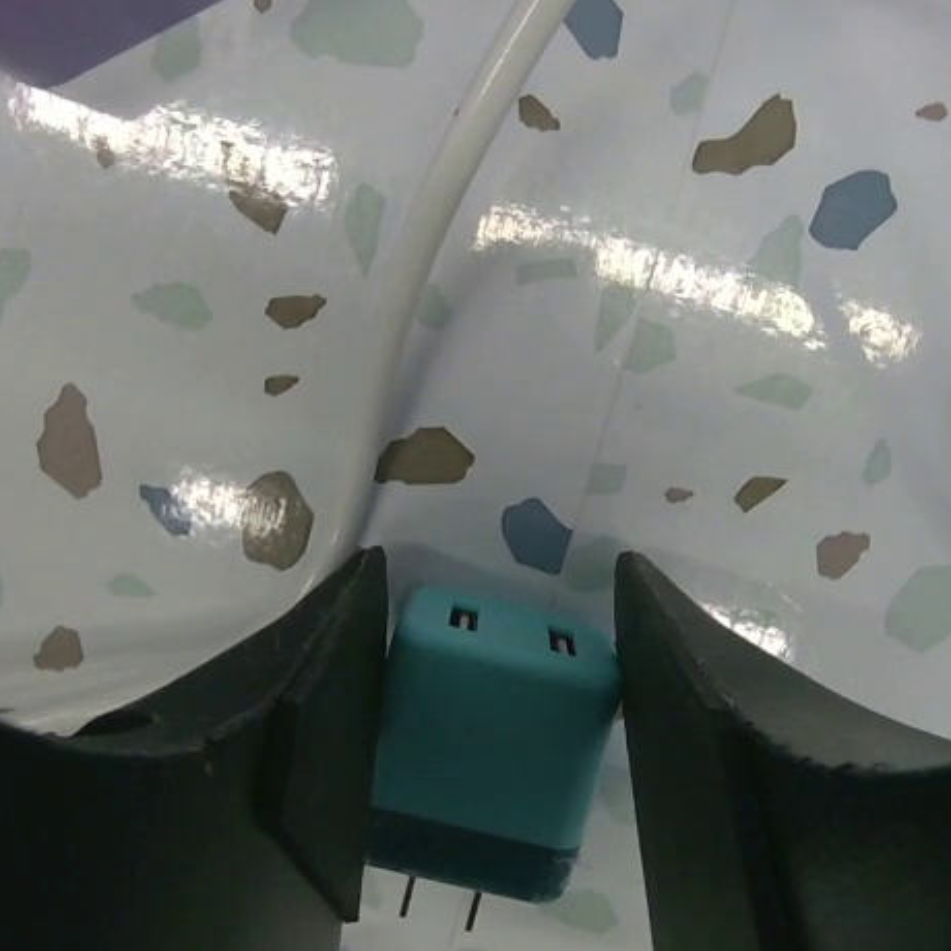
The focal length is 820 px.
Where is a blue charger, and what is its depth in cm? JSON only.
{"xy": [501, 691], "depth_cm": 13.1}
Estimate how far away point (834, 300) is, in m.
0.145
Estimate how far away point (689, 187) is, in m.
0.142
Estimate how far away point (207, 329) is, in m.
0.147
